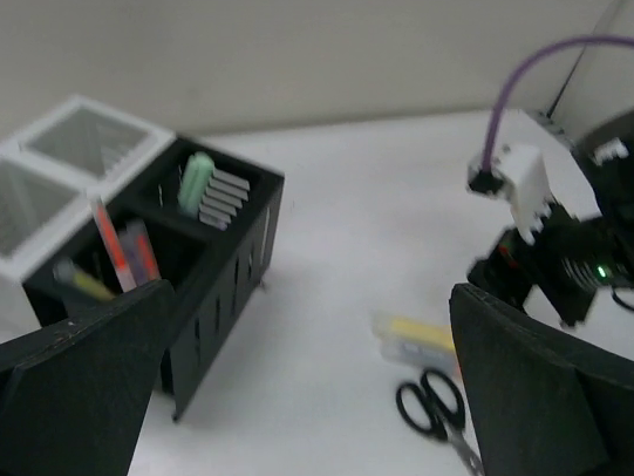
pixel x=60, y=197 ↔ pixel x=326, y=100 distance (m): 0.416
pixel x=161, y=462 ↔ pixel x=504, y=378 distance (m): 0.335
pixel x=158, y=104 ↔ pixel x=348, y=276 distance (m): 0.319
pixel x=347, y=409 depth from viewpoint (m): 0.413
farther from camera (pixel x=326, y=100 vs pixel x=158, y=104): pixel x=326, y=100
pixel x=348, y=276 depth (from camera) (m): 0.524
pixel x=60, y=197 distance from lens (m): 0.368
distant one of pixel x=161, y=462, pixel x=504, y=378: pixel x=161, y=462
